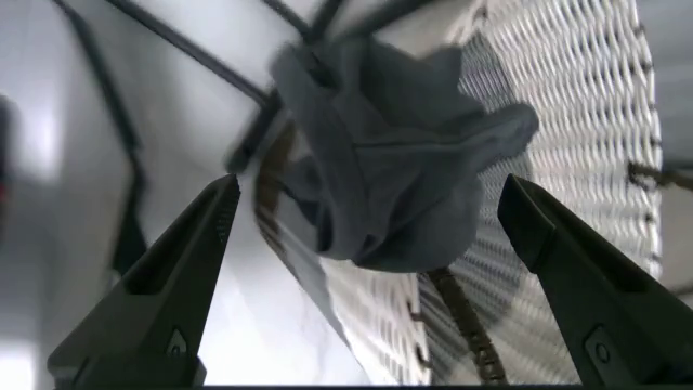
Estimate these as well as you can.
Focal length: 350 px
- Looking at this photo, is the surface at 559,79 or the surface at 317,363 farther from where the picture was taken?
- That's the surface at 317,363.
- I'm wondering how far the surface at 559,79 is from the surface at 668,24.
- Roughly 0.68 m in a straight line.
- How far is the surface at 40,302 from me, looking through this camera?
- I'd estimate 0.31 m.
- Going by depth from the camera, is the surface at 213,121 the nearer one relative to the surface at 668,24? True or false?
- True.
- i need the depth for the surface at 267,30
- 0.58 m, roughly.
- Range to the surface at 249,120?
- Depth: 0.59 m.
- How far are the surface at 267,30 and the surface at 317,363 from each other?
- roughly 0.64 m
